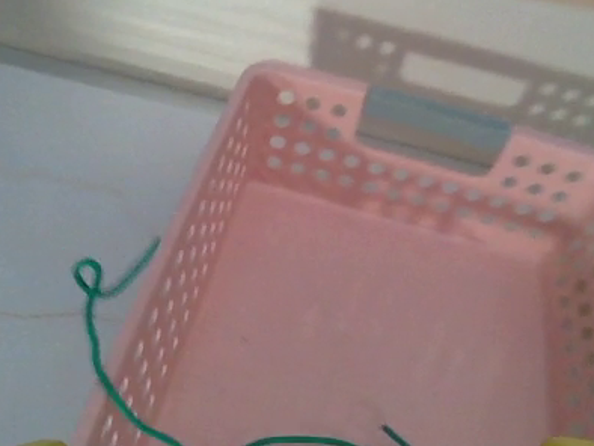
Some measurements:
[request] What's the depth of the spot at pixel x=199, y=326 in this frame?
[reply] 29.9 cm.
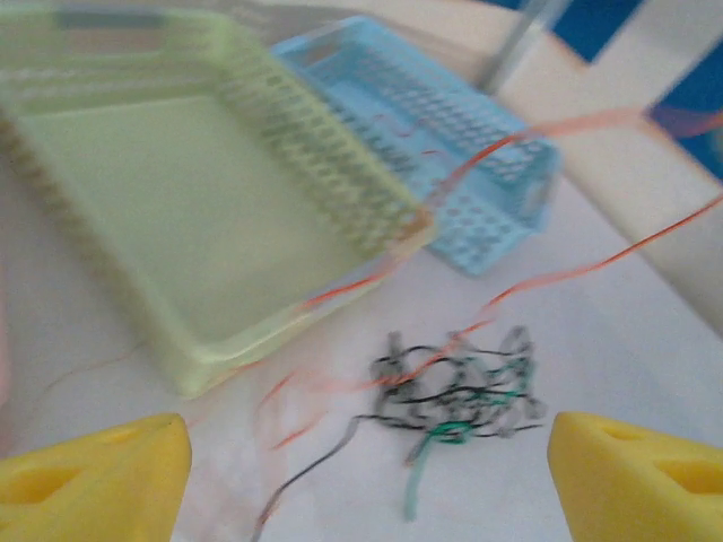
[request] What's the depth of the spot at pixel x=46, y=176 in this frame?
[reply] 25.9 cm.
